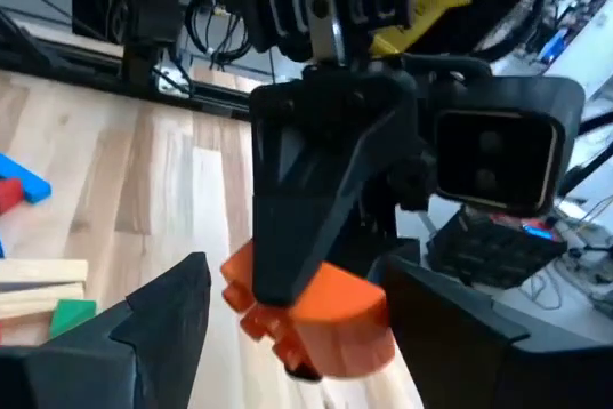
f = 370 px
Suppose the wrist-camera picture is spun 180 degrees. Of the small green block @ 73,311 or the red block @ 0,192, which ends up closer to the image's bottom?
the red block
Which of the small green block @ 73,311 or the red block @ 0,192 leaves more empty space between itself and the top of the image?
the small green block
